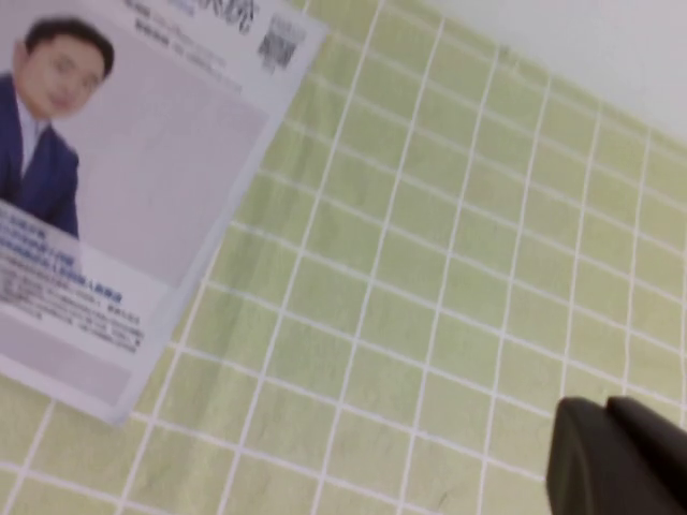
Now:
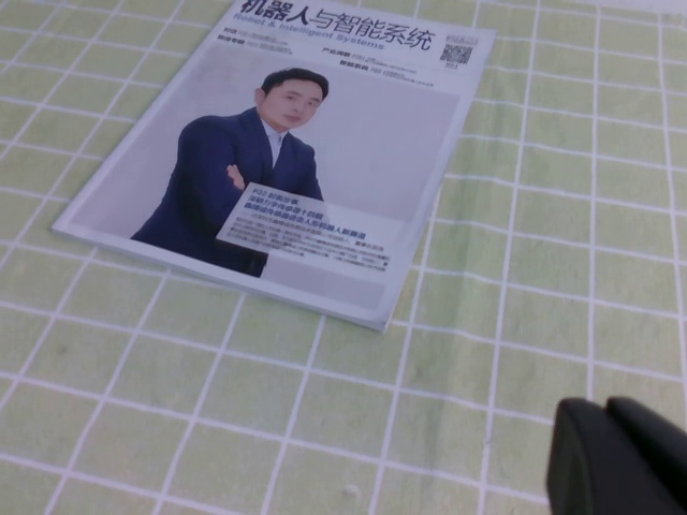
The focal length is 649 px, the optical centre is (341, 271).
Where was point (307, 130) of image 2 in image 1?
[76, 125]
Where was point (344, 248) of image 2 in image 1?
[92, 313]
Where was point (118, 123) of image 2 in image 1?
out of view
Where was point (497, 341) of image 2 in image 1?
[239, 447]
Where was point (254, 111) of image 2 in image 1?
[9, 79]
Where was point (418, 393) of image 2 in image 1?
[143, 506]
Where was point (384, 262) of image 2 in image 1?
[137, 339]
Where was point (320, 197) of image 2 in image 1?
[75, 233]
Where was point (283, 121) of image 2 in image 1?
[46, 104]
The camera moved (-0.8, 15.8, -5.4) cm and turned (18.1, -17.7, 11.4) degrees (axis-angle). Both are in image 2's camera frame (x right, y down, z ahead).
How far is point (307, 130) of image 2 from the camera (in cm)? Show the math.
Same point in image 1: (76, 125)
Lens distortion: small
Corrected for the turn = (76, 125) rotated by (-18.1, 17.7, -11.4) degrees = (290, 367)
Disparity in y = 367 - 130 = 237 px
Pixels from centre = 367 - 271 = 96 px
Depth = (focal length × move down - pixels from centre × move ahead) / disparity = (649 × 15.8 - 96 × (-5.4)) / 237 = (10254.2 - (-518.4)) / 237 = 10772.6 / 237 = 45.5 cm
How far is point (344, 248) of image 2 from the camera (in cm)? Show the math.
Same point in image 1: (92, 313)
Lens distortion: small
Corrected for the turn = (92, 313) rotated by (-18.1, 17.7, -11.4) degrees = (327, 551)
Disparity in y = 551 - 248 = 303 px
Pixels from centre = 551 - 271 = 280 px
Depth = (focal length × move down - pixels from centre × move ahead) / disparity = (649 × 15.8 - 280 × (-5.4)) / 303 = (10254.2 - (-1512)) / 303 = 11766.2 / 303 = 38.8 cm
